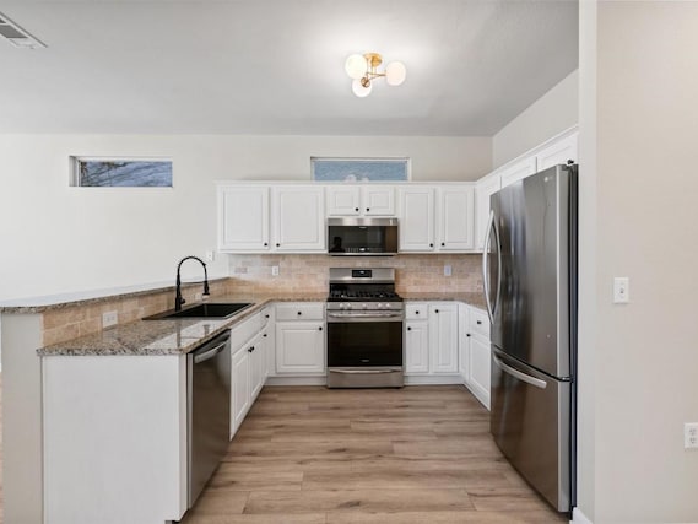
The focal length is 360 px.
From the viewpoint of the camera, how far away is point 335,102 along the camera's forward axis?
331 centimetres

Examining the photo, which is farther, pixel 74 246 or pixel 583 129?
pixel 74 246

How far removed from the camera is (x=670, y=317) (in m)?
1.64

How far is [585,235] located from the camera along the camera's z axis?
170 centimetres

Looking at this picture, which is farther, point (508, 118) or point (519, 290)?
point (508, 118)

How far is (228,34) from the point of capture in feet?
7.60

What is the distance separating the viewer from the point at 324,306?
3.68 metres

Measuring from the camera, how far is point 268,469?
7.30ft

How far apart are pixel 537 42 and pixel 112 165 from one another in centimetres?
449

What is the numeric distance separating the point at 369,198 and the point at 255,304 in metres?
1.66

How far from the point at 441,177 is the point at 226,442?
11.5ft

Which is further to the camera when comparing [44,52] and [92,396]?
[44,52]

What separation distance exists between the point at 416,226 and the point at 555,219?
6.96ft

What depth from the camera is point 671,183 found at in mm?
1633

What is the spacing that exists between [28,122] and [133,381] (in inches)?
150

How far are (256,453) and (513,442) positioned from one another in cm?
163

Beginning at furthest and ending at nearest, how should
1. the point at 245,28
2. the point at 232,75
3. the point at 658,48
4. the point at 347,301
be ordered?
the point at 347,301
the point at 232,75
the point at 245,28
the point at 658,48

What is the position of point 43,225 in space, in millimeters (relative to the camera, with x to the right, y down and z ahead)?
(-3526, -425, 4186)

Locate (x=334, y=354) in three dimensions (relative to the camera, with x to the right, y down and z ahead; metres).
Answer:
(-0.15, 0.91, 3.59)

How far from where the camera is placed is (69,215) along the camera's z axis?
4.21 meters

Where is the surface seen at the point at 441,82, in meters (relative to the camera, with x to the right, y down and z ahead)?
(0.75, -1.45, 2.94)

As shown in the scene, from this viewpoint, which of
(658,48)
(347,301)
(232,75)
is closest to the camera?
(658,48)

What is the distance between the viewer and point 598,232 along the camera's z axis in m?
1.63
